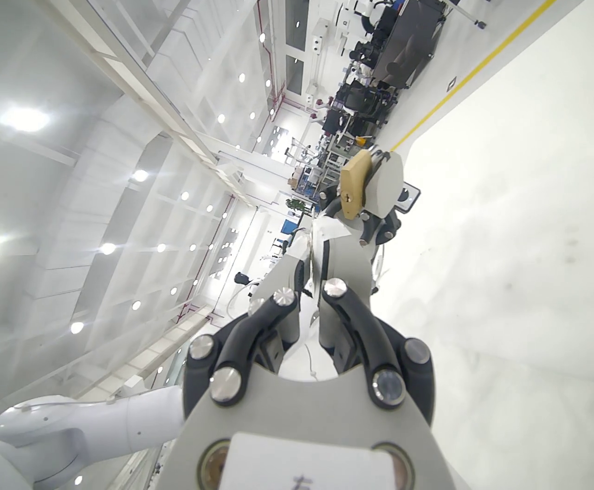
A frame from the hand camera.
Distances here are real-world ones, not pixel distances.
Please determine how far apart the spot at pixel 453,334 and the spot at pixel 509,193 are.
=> My estimate is 19.9 cm.
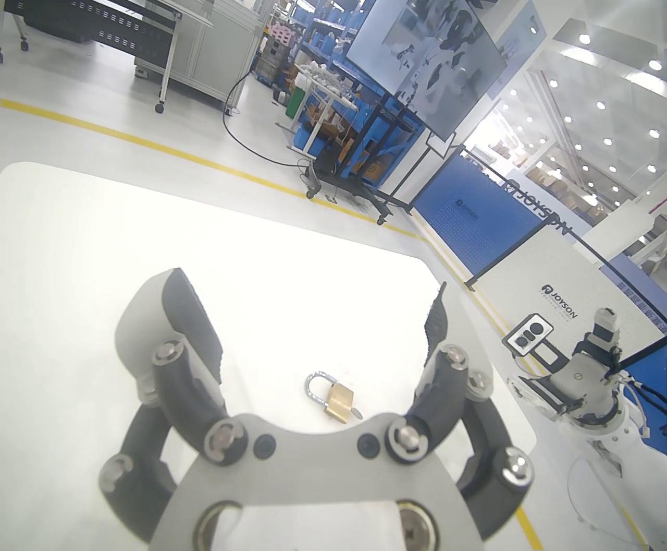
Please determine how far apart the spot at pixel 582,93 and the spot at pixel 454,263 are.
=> My estimate is 372.1 cm.
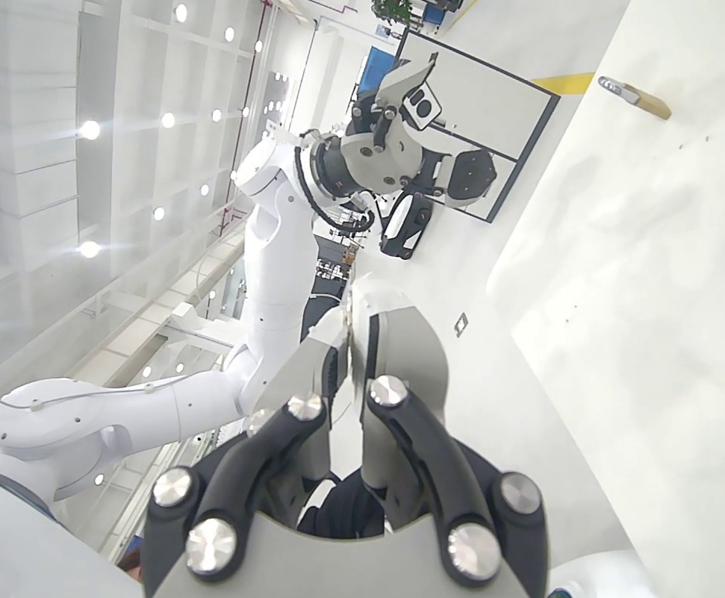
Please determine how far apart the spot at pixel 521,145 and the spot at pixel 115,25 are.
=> My estimate is 383.5 cm.
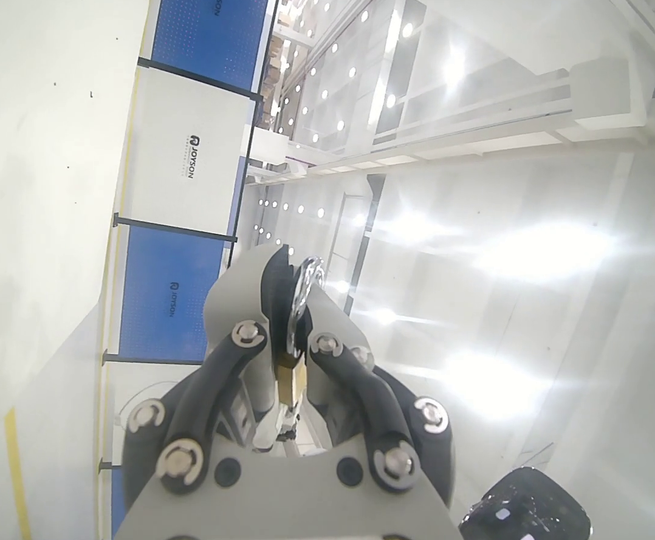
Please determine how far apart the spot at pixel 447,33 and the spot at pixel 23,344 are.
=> My estimate is 547.0 cm.
